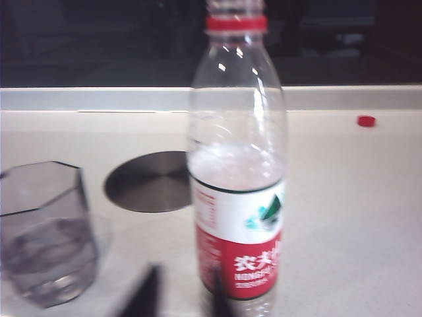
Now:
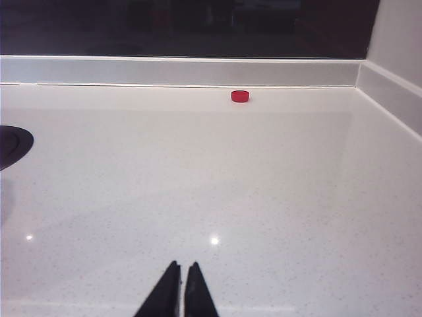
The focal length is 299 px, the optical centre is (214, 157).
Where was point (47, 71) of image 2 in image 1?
[182, 103]
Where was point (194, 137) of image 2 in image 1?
[352, 161]
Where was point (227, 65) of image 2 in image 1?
[344, 92]
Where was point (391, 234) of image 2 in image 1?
out of view
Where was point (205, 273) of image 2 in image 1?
out of view
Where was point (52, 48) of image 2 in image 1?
[187, 83]
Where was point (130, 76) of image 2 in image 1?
hidden
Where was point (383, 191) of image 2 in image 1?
out of view
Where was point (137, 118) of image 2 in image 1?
[287, 144]
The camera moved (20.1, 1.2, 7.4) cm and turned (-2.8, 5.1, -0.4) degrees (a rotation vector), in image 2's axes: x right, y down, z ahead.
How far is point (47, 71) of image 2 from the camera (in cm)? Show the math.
Same point in image 1: (182, 103)
Lens distortion: small
Without the rotation = (182, 103) rotated by (2.8, -5.1, 0.4) degrees = (155, 87)
Shift in x = 155 − 47 = 108 px
Pixels from centre = 155 − 214 = -59 px
Depth = (focal length × move right − pixels from centre × move ahead) / shift = (299 × 20.1 − (-59) × 7.4) / 108 = (6009.9 − (-436.6)) / 108 = 6446.5 / 108 = 59.7 cm
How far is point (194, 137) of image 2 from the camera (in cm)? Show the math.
Same point in image 1: (352, 161)
Lens distortion: small
Without the rotation = (352, 161) rotated by (2.8, -5.1, 0.4) degrees = (321, 147)
Shift in x = 321 − 194 = 127 px
Pixels from centre = 321 − 214 = 107 px
Depth = (focal length × move right − pixels from centre × move ahead) / shift = (299 × 20.1 − 107 × 7.4) / 127 = (6009.9 − 791.8) / 127 = 5218.1 / 127 = 41.1 cm
